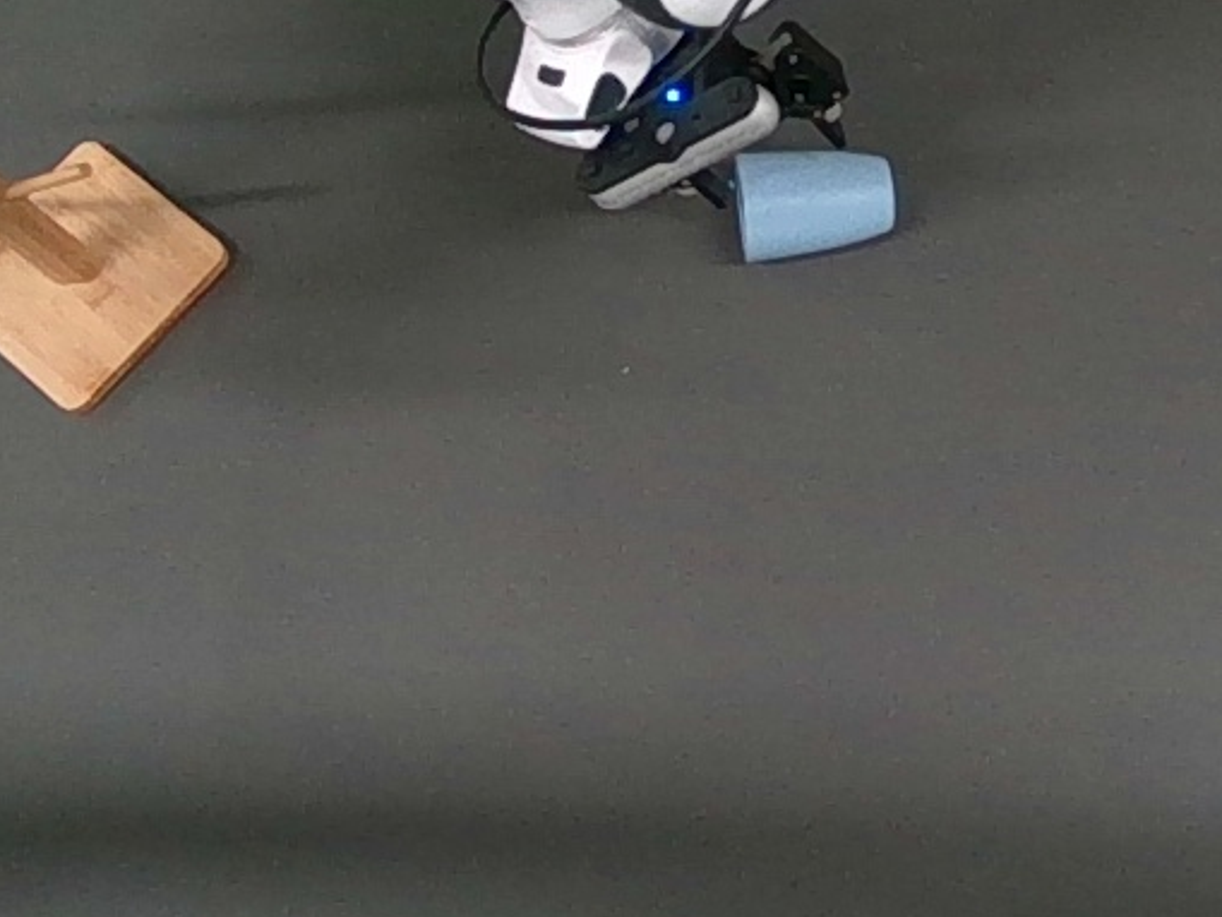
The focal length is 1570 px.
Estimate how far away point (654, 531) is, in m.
1.07
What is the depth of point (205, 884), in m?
0.99
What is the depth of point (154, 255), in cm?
113.6
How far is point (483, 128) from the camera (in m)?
1.18
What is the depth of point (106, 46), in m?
1.22
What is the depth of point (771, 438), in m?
1.08
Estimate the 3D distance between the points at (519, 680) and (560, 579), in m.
0.07
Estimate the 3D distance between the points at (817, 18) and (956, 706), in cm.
52.1
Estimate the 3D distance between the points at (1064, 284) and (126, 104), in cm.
72.2
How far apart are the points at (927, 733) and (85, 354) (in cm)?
64.7
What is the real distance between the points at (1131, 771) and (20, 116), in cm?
94.6
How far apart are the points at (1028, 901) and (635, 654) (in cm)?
29.5
